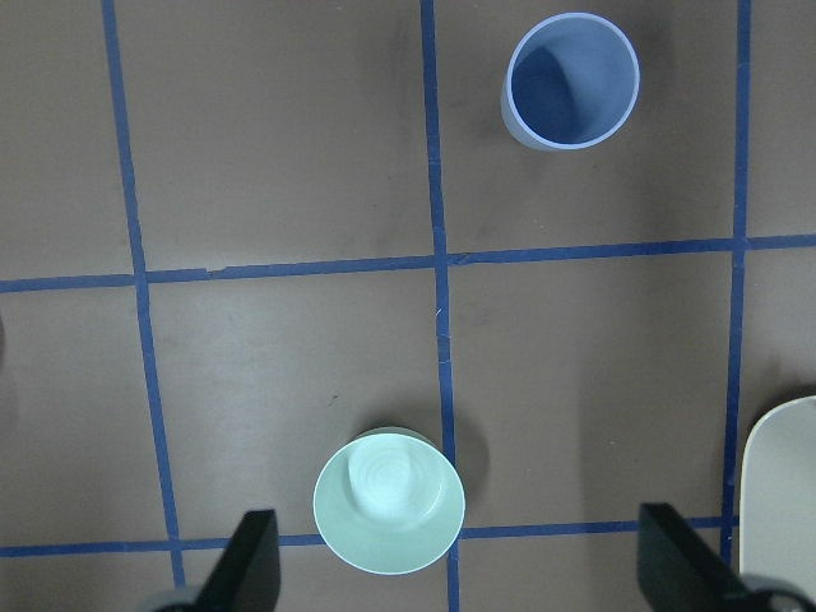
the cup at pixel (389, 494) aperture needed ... 117 mm
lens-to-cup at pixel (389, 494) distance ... 508 mm
